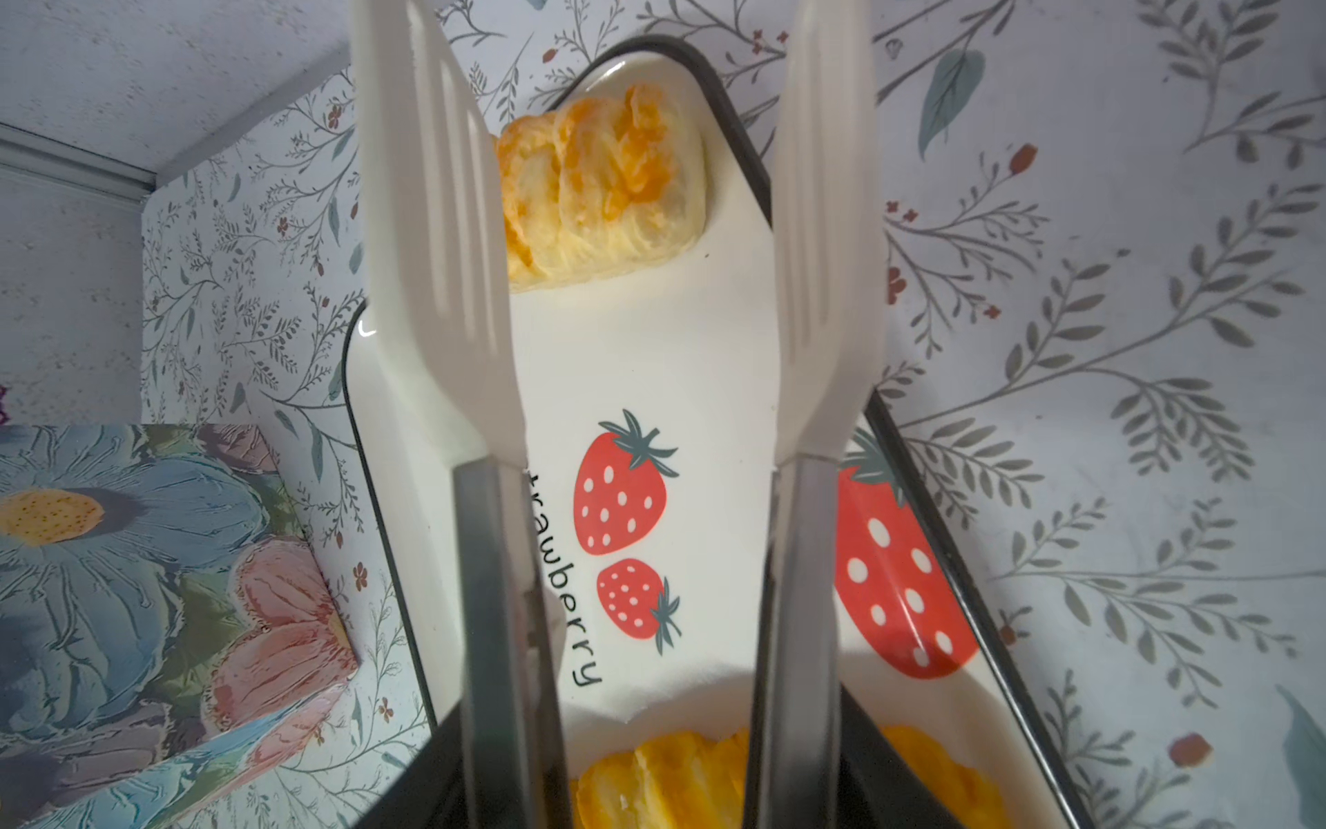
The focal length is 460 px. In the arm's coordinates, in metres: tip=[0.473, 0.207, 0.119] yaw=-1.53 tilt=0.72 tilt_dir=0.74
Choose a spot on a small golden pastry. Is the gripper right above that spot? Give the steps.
Small golden pastry: at (601, 165)
Going straight down, the gripper lands at: (776, 557)
Error right in the image ≈ -0.044 m
Error up in the image ≈ 0.132 m
Image right, in the arm's axes = (cos(yaw), sin(yaw)) = (cos(-1.53), sin(-1.53)) = (0.041, -0.999)
Image up, in the arm's axes = (-sin(yaw), cos(yaw)) = (0.999, 0.041)
Move = error right × image right + error up × image up = -0.044 × (0.041, -0.999) + 0.132 × (0.999, 0.041) = (0.130, 0.049) m
New position = tip + move = (0.473, 0.207) + (0.130, 0.049) = (0.603, 0.256) m
Distance to move = √(0.130² + 0.049²) = 0.139 m
Lined up (within 0.02 m)? 0.139 ≥ 0.02, so no
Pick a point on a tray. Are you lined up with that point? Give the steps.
Tray: at (656, 343)
Going straight down, the gripper lands at: (776, 557)
Error right in the image ≈ -0.048 m
Error up in the image ≈ 0.081 m
Image right, in the arm's axes = (cos(yaw), sin(yaw)) = (cos(-1.53), sin(-1.53)) = (0.041, -0.999)
Image up, in the arm's axes = (-sin(yaw), cos(yaw)) = (0.999, 0.041)
Move = error right × image right + error up × image up = -0.048 × (0.041, -0.999) + 0.081 × (0.999, 0.041) = (0.079, 0.051) m
New position = tip + move = (0.473, 0.207) + (0.079, 0.051) = (0.552, 0.258) m
Distance to move = √(0.079² + 0.051²) = 0.094 m
Lined up (within 0.02 m)? 0.094 ≥ 0.02, so no
